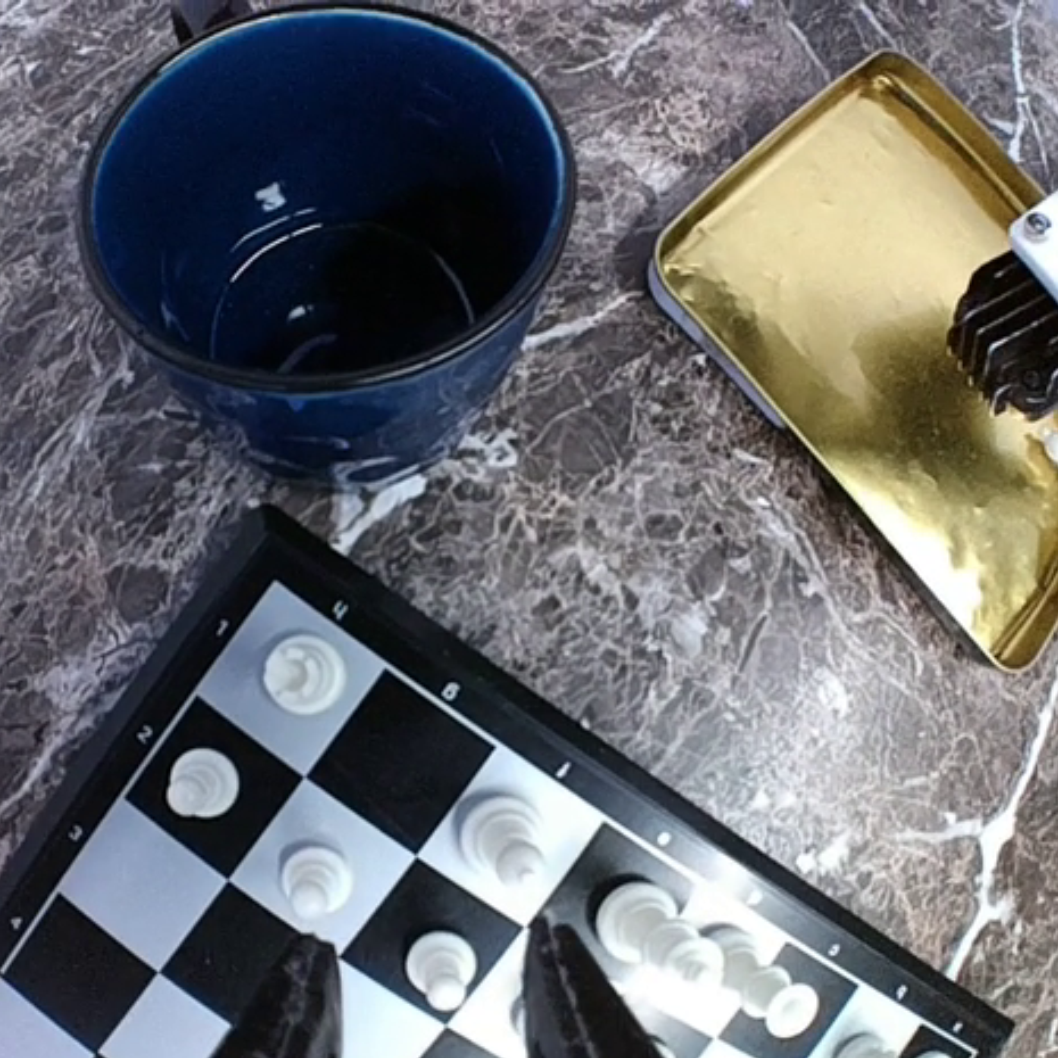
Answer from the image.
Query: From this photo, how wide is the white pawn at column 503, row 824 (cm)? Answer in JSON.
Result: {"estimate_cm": 1.7}
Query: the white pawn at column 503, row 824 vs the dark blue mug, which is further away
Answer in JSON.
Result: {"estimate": "dark blue mug"}
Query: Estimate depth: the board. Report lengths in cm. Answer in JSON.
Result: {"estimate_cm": 16.6}
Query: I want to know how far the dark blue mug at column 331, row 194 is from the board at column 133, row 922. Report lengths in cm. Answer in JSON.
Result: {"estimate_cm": 19.0}
